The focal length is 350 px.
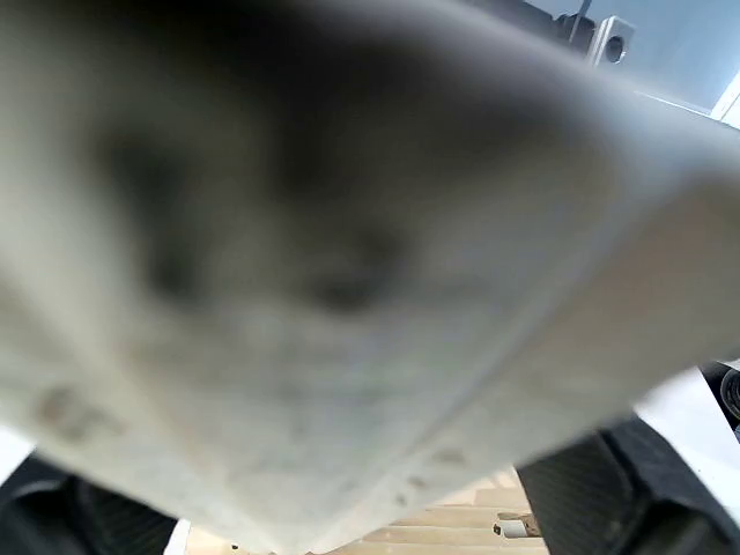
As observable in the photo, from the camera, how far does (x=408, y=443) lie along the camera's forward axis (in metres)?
0.055

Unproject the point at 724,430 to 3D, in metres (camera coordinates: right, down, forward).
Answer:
(0.409, 0.147, 0.399)

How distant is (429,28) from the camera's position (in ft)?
0.099

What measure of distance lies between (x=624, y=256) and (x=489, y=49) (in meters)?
0.027

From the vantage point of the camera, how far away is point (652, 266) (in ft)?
0.133

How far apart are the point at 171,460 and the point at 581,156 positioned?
65mm

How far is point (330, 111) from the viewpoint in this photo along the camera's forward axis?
3.5 centimetres

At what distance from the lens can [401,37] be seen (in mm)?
30

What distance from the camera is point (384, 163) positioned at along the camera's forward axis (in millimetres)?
37

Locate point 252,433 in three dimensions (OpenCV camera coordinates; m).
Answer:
(-0.017, 0.019, 0.051)

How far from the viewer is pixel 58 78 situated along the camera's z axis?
3.2 cm

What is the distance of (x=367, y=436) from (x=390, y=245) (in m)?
0.030

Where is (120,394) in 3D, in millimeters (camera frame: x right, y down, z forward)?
(-32, 12, 46)

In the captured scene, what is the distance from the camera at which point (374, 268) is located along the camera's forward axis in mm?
42

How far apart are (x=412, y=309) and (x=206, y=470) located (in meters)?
0.041

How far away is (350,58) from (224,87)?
0.041 feet

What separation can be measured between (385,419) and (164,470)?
34 mm

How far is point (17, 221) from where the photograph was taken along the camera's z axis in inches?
1.43
